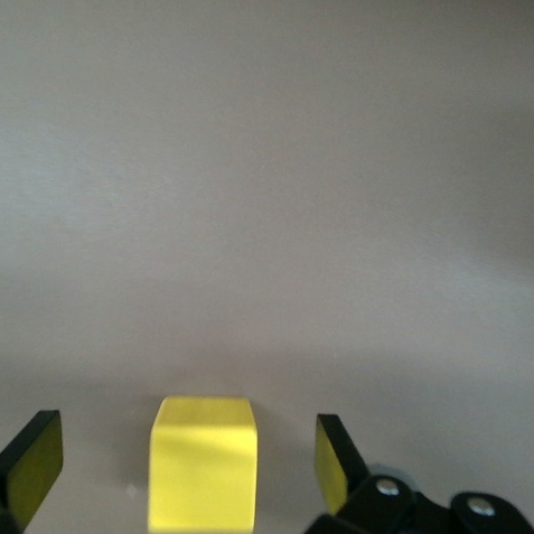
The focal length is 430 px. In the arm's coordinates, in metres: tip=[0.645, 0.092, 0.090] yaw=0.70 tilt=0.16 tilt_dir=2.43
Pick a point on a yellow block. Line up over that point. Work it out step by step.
Yellow block: pixel (202, 462)
Where the gripper would land: (205, 376)
Offset right in the image: about 0.002 m
Offset up in the image: about -0.027 m
Image right, in the arm's axes = (cos(yaw), sin(yaw)) = (cos(0.70), sin(0.70)) = (0.765, 0.644)
Image up, in the arm's axes = (-sin(yaw), cos(yaw)) = (-0.644, 0.765)
Move = offset right * image right + offset up * image up = 0.002 * (0.765, 0.644) + (-0.027) * (-0.644, 0.765) = (0.019, -0.019) m
Goal = tip + move = (0.645, 0.092) + (0.019, -0.019) = (0.664, 0.073) m
Length of the move = sqrt(0.019^2 + (-0.019)^2) = 0.027 m
Lined up to begin with (within 0.02 m)? 0.027 >= 0.02, so no
